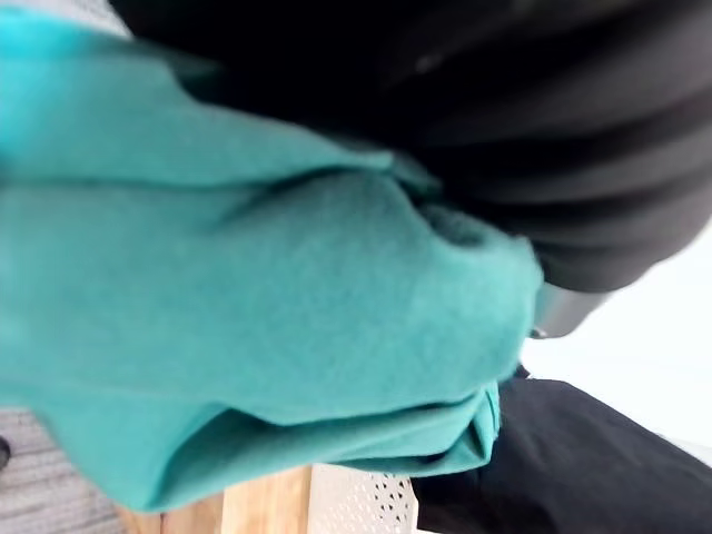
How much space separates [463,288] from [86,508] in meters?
0.781

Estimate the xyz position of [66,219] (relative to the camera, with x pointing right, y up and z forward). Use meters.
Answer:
(-0.045, 0.009, 0.050)

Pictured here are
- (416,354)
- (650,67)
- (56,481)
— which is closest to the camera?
(650,67)

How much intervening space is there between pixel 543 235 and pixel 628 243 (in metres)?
0.014

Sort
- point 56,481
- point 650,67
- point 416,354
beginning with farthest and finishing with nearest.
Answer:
point 56,481
point 416,354
point 650,67

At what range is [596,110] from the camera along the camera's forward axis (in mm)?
47

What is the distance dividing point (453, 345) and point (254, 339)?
0.036 m

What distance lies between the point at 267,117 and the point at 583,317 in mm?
88

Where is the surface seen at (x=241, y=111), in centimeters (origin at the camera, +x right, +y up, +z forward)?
(-2.3, 3.0, 6.1)

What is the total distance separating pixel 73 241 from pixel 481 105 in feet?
0.218

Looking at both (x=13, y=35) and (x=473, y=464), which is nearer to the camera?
(x=13, y=35)

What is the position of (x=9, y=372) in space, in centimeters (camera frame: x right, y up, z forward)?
(-5.4, -1.4, 5.0)

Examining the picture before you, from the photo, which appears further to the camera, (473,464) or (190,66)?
(473,464)

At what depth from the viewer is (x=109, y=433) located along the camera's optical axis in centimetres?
6.0

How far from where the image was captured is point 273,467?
0.072 meters

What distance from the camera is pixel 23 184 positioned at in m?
0.050

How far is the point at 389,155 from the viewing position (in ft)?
0.190

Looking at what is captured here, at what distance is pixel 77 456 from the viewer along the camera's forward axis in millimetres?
61

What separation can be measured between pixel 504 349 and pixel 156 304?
0.064 metres

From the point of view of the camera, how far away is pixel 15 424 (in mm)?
474

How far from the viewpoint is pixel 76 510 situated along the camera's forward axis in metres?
0.538

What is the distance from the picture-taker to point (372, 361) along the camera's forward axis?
2.43 inches
